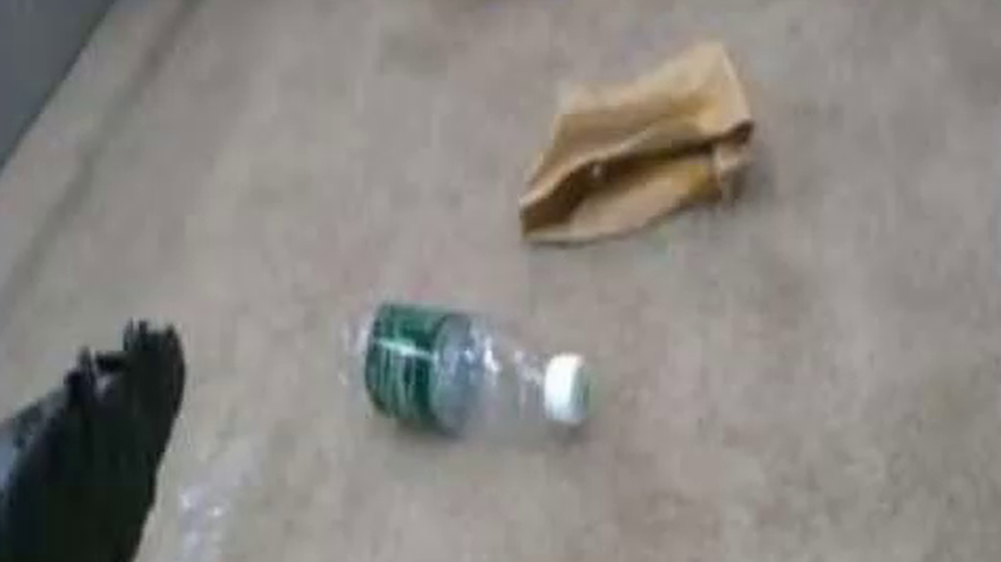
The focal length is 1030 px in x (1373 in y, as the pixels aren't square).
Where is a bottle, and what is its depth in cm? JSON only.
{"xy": [465, 372], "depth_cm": 65.9}
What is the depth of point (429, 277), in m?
0.81
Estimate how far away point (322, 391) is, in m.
0.77
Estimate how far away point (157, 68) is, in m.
1.25
